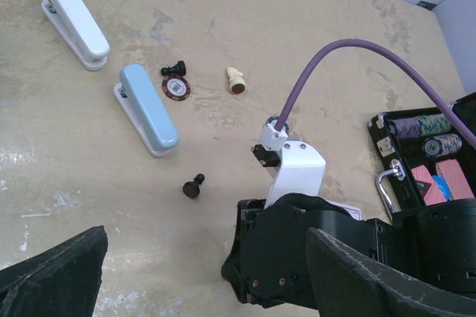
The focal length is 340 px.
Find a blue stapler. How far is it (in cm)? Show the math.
Position in the image: (136, 95)
Endpoints: (123, 69), (167, 153)
Size in the image = √((167 − 123)² + (153 − 69)²) = 95 px
True size ≈ 10.4 cm
Depth = focal length × true size / size in the image = 340 × 10.4 / 95 = 37.2 cm
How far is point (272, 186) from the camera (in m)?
0.298
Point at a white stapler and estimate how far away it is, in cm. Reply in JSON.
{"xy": [65, 9], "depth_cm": 37.4}
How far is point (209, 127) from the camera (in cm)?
46.3
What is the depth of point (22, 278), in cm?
8.8
